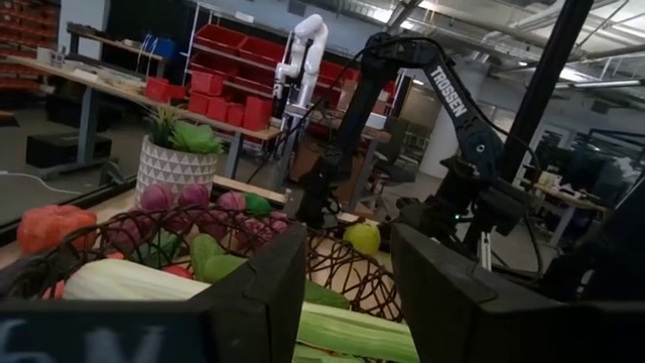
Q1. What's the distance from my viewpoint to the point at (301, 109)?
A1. The camera is 92.7 in from the point at (301, 109).

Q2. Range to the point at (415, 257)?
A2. I'd estimate 3.4 in.

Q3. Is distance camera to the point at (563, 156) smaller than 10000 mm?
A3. Yep

